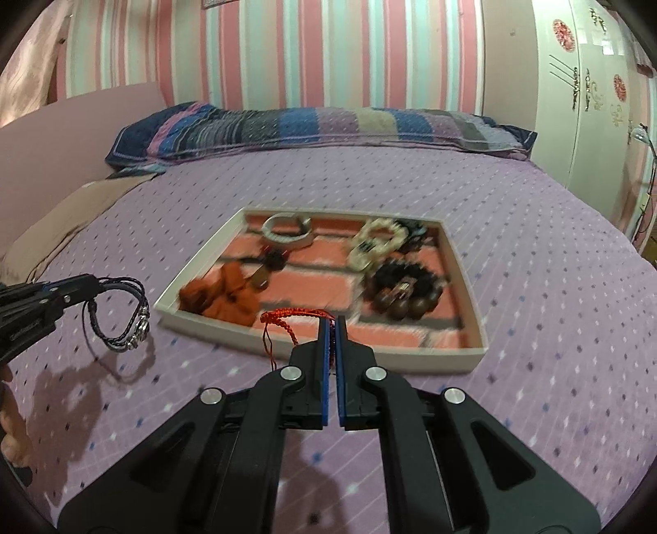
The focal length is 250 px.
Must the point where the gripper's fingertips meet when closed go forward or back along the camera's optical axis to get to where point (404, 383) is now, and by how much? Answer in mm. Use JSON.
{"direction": "back", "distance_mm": 58}

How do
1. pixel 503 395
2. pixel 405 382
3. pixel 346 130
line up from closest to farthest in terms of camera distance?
pixel 405 382
pixel 503 395
pixel 346 130

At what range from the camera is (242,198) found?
21.12 inches

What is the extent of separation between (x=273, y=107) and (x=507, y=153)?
55.41 inches

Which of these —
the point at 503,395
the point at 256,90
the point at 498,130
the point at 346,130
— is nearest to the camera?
the point at 503,395

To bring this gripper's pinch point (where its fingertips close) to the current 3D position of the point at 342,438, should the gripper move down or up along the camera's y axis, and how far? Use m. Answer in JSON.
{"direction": "down", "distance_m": 0.097}

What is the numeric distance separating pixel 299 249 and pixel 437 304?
20.3 centimetres

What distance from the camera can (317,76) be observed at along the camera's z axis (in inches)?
50.64

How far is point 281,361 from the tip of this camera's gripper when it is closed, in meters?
0.113

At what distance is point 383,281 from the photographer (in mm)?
265

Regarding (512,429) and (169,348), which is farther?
(169,348)

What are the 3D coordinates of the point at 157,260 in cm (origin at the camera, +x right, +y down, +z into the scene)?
(-28.2, -0.2, 35.4)

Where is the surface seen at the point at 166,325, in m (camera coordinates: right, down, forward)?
(-0.188, 0.074, 0.245)

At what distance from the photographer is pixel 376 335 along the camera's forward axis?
0.787 feet

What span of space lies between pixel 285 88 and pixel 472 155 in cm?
118.3

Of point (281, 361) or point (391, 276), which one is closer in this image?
point (281, 361)

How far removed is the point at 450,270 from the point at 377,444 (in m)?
0.232

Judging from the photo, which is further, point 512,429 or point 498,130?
point 498,130

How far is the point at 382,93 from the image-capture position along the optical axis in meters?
1.345

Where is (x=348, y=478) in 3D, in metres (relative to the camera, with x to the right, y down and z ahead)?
(0.015, 0.154, 0.130)

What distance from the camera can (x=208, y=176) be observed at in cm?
70.4

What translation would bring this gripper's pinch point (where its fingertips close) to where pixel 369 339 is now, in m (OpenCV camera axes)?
(0.039, 0.039, 0.108)

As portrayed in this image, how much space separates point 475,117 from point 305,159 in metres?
1.223

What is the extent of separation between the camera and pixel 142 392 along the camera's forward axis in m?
0.171

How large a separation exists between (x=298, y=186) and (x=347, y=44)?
132.7 centimetres

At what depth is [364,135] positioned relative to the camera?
93.4 cm

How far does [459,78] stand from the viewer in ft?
3.989
